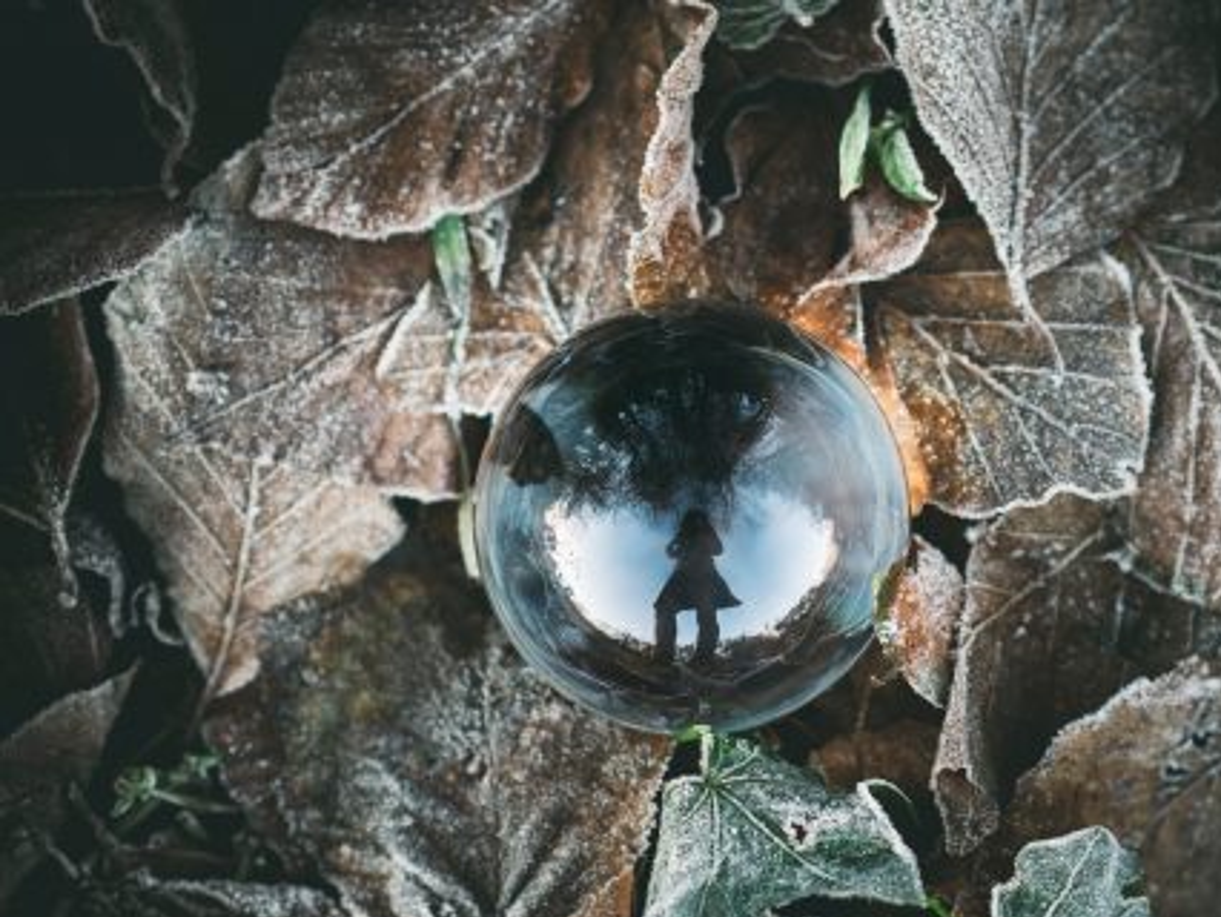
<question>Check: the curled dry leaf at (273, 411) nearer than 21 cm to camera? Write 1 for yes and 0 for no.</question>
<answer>0</answer>
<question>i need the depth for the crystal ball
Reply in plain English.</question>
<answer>41.1 cm or so.</answer>
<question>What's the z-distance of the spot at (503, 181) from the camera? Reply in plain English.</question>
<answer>The spot at (503, 181) sits about 47.2 cm away.</answer>
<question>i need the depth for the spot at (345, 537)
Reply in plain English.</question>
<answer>It's about 49.3 cm away.</answer>
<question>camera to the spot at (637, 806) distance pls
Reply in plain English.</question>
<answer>47.6 cm, roughly.</answer>
